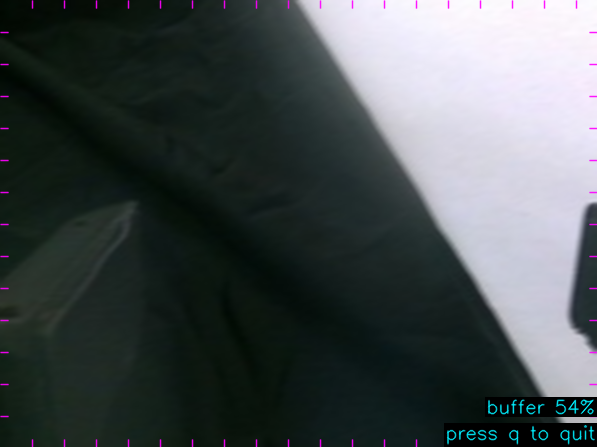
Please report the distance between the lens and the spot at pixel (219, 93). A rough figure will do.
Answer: Roughly 8 inches
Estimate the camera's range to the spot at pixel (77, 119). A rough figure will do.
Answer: Roughly 8 inches
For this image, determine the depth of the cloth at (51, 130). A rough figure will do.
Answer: Roughly 8 inches
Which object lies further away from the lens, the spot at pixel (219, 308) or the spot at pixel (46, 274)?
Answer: The spot at pixel (219, 308)
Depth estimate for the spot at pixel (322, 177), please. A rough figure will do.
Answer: Roughly 7 inches
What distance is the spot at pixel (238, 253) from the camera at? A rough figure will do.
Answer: Roughly 7 inches
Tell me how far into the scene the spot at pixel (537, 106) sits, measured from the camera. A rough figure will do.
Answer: Roughly 8 inches
